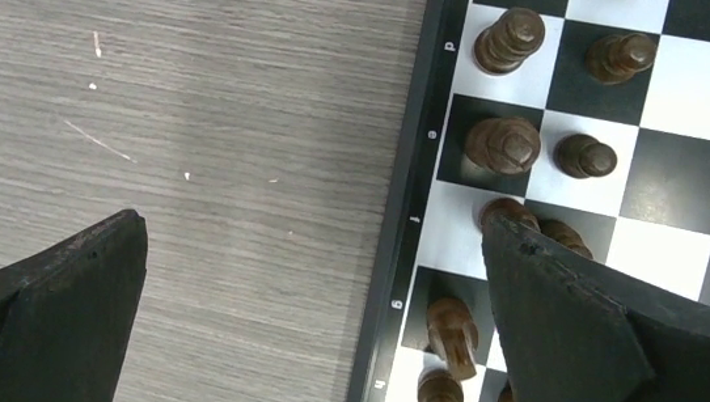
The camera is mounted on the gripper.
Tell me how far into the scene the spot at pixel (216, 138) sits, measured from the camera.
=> 22.7 centimetres or so.
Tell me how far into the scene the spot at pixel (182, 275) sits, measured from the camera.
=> 23.7 centimetres or so.
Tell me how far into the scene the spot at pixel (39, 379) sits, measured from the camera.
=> 9.4 centimetres or so.
